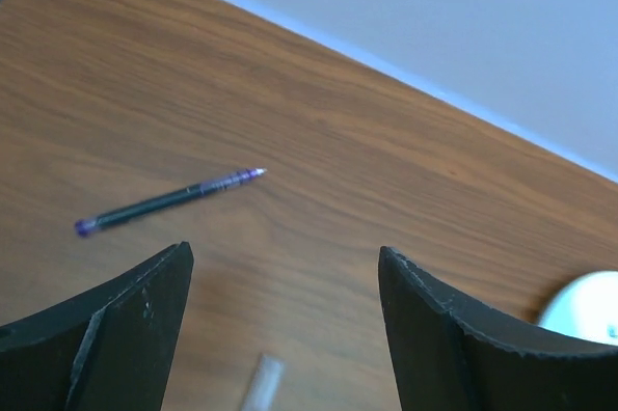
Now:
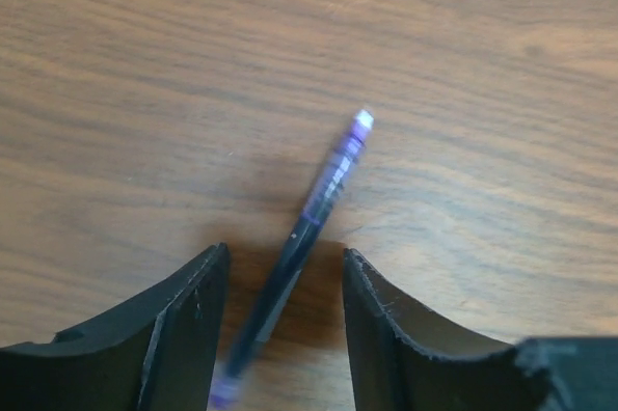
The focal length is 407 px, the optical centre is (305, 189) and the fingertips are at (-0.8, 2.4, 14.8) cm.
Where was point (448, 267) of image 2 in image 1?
[265, 226]
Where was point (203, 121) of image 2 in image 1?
[135, 126]
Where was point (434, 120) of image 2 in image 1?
[265, 147]
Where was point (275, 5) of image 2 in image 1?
[187, 74]
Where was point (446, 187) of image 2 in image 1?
[269, 183]
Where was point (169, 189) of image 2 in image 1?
[108, 158]
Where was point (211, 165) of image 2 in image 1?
[136, 150]
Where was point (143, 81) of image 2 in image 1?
[102, 98]
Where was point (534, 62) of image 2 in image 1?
[321, 127]
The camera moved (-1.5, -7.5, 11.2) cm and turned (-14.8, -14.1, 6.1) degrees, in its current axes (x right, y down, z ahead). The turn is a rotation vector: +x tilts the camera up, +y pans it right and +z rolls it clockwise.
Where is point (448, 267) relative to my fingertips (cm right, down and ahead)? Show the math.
Same point in image 1: (265, 226)
Lens distortion: small
Corrected for the turn = (265, 226) rotated by (14.8, 14.1, -6.1) degrees = (365, 118)
Disparity in y = 118 - 267 = -149 px
Pixels from centre = 118 - 189 = -71 px
Depth = (focal length × move down - pixels from centre × move ahead) / disparity = (407 × (-7.5) - (-71) × 11.2) / (-149) = (-3052.5 - (-795.2)) / (-149) = -2257.3 / (-149) = 15.1 cm
Right of the camera = (x - centre x) × depth / focal length = (448 - 305) × 15.1 / 407 = 5.3 cm
Down from the camera = (y - centre y) × depth / focal length = (267 - 189) × 15.1 / 407 = 2.9 cm
Offset = (right, down, depth) - fingertips = (5.3, 2.9, 15.1) - (-0.8, 2.4, 14.8) = (6.1, 0.5, 0.3) cm
Between the fingers? no
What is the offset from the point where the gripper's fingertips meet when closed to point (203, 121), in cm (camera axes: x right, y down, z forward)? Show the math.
Same point in image 1: (135, 126)
Lens distortion: small
Corrected for the turn = (135, 126) rotated by (14.8, 14.1, -6.1) degrees = (225, 34)
Disparity in y = 34 - 121 = -87 px
Pixels from centre = 34 - 189 = -155 px
Depth = (focal length × move down - pixels from centre × move ahead) / disparity = (407 × (-7.5) - (-155) × 11.2) / (-87) = (-3052.5 - (-1736)) / (-87) = -1316.5 / (-87) = 15.1 cm
Right of the camera = (x - centre x) × depth / focal length = (203 - 305) × 15.1 / 407 = -3.8 cm
Down from the camera = (y - centre y) × depth / focal length = (121 - 189) × 15.1 / 407 = -2.5 cm
Offset = (right, down, depth) - fingertips = (-3.8, -2.5, 15.1) - (-0.8, 2.4, 14.8) = (-3.0, -4.9, 0.3) cm
Between the fingers? no
